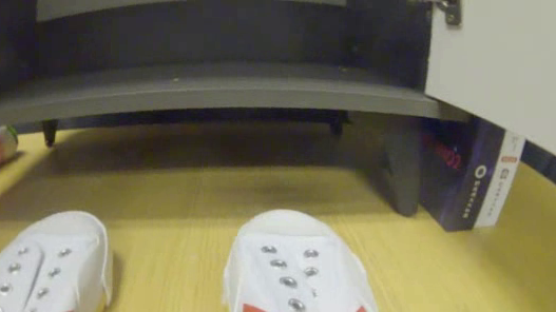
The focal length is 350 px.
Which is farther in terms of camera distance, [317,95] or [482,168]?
[482,168]

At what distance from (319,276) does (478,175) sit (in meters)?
0.207

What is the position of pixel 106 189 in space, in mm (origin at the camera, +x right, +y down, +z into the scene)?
(-188, 36, 337)

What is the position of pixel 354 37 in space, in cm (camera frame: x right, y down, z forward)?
(11.7, -20.5, 47.4)

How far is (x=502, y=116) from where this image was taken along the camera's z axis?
18.9 centimetres

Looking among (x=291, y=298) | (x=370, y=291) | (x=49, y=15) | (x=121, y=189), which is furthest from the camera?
(x=49, y=15)

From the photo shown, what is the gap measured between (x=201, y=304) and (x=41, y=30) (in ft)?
1.750

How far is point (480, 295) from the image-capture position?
212 millimetres

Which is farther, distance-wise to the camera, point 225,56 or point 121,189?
point 225,56

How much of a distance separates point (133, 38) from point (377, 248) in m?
0.461

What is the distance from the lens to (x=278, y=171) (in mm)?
407

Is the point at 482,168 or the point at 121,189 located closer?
the point at 482,168

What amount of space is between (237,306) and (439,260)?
0.621 feet

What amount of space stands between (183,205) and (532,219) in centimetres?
41.9

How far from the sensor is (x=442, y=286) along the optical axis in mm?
222

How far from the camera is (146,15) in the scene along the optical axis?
0.450 m

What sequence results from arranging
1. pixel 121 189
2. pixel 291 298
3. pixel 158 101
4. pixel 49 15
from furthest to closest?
pixel 49 15 > pixel 121 189 > pixel 158 101 > pixel 291 298

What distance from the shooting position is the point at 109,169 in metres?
0.390

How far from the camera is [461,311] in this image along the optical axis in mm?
195

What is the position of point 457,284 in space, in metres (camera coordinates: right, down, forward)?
(0.146, 0.106, 0.224)

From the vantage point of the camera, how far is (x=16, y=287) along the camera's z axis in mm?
132

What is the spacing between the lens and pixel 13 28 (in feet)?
1.152

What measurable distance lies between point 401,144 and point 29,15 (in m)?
0.567
